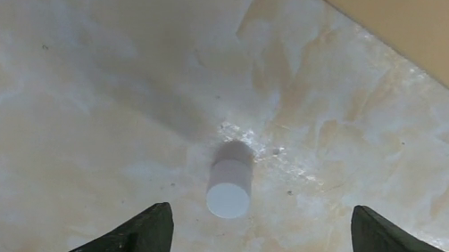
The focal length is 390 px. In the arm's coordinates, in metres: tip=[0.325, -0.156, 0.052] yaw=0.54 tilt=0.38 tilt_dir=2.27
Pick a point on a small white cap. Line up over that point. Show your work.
Small white cap: pixel (228, 197)
Going straight down, the gripper lands at: (264, 168)
Error right in the picture ≈ -0.015 m
Error up in the picture ≈ -0.004 m
Picture right, in the arm's axes = (cos(yaw), sin(yaw)) = (cos(0.54), sin(0.54)) = (0.858, 0.514)
Picture up, in the arm's axes = (-sin(yaw), cos(yaw)) = (-0.514, 0.858)
Move = error right × picture right + error up × picture up = -0.015 × (0.858, 0.514) + (-0.004) × (-0.514, 0.858) = (-0.011, -0.011) m
Target = tip + move = (0.325, -0.156) + (-0.011, -0.011) = (0.314, -0.167) m
Length of the move = √((-0.011)² + (-0.011)²) = 0.016 m
Lined up before moving (within 0.02 m)? 0.016 < 0.02, so yes
